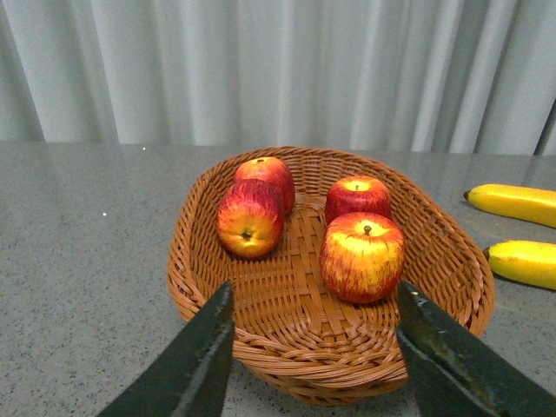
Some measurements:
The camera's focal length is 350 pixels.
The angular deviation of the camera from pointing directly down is 62 degrees.
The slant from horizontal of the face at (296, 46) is 88 degrees.
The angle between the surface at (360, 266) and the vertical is 20 degrees.
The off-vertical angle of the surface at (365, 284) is 4 degrees.
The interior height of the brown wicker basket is 0.06 m.
